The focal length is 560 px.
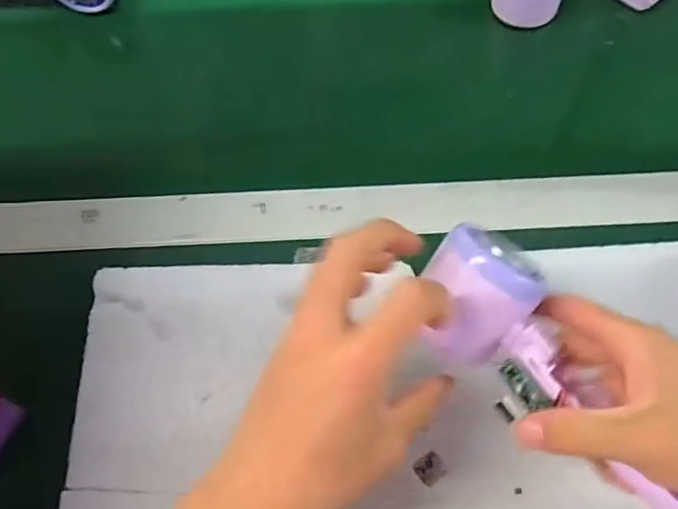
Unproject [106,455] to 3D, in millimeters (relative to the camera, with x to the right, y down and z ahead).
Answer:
(-136, 119, 321)

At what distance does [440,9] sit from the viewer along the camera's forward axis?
62.9 centimetres

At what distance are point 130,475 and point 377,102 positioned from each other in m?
0.47

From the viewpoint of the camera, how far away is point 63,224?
41.1 centimetres

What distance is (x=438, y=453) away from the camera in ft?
1.05

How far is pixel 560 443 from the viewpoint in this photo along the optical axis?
0.24 meters

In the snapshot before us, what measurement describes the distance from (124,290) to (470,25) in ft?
1.53

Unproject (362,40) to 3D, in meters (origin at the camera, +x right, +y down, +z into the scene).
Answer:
(0.026, -0.229, 0.640)

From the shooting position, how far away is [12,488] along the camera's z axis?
1.591ft

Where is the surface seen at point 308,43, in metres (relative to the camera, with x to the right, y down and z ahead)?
(-0.032, -0.223, 0.634)

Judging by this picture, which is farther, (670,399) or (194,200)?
(194,200)

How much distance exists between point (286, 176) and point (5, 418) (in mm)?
381

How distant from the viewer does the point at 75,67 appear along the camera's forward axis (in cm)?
61.2

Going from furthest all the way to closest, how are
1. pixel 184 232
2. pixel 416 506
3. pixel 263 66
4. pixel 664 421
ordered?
pixel 263 66 → pixel 184 232 → pixel 416 506 → pixel 664 421

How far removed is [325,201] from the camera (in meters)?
0.41

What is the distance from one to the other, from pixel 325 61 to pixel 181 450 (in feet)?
1.51

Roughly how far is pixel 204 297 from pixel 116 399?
0.270ft

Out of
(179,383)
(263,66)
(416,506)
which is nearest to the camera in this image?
(416,506)

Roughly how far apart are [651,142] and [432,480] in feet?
1.41

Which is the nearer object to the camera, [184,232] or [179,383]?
[179,383]

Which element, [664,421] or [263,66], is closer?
[664,421]

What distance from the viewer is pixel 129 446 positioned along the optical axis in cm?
32.4

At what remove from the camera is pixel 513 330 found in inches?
10.72
